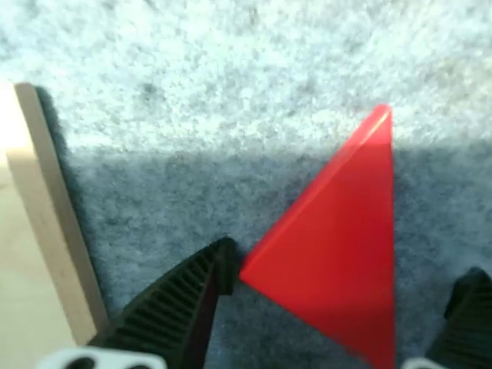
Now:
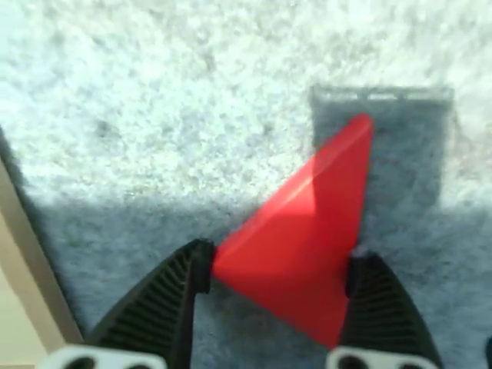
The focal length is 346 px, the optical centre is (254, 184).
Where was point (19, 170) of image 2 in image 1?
[64, 140]
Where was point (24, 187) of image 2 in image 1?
[68, 158]
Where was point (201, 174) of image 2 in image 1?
[243, 136]
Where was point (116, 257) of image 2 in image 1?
[155, 235]
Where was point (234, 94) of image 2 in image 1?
[276, 46]
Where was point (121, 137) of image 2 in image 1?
[165, 99]
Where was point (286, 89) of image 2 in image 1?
[328, 38]
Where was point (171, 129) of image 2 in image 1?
[214, 87]
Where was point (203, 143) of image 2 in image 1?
[245, 101]
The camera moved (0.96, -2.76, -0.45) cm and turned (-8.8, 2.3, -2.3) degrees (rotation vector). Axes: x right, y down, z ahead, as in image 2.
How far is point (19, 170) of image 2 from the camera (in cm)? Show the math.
Match in image 1: (64, 140)
Lens distortion: small
Corrected for the turn = (64, 140) rotated by (8.8, -2.3, 2.3) degrees = (42, 74)
Disparity in y = 74 − 170 = -96 px
Pixels from centre = 74 − 184 = -110 px
Depth = (focal length × move down − pixels from centre × move ahead) ÷ disparity = (346 × (-2.76) − (-110) × (-0.45)) ÷ (-96) = (-954.96 − 49.5) ÷ (-96) = -1004.46 ÷ (-96) = 10.5 cm
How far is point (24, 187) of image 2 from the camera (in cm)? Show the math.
Match in image 1: (68, 158)
Lens distortion: small
Corrected for the turn = (68, 158) rotated by (8.8, -2.3, 2.3) degrees = (47, 94)
Disparity in y = 94 − 187 = -93 px
Pixels from centre = 94 − 184 = -90 px
Depth = (focal length × move down − pixels from centre × move ahead) ÷ disparity = (346 × (-2.76) − (-90) × (-0.45)) ÷ (-93) = (-954.96 − 40.5) ÷ (-93) = -995.46 ÷ (-93) = 10.7 cm
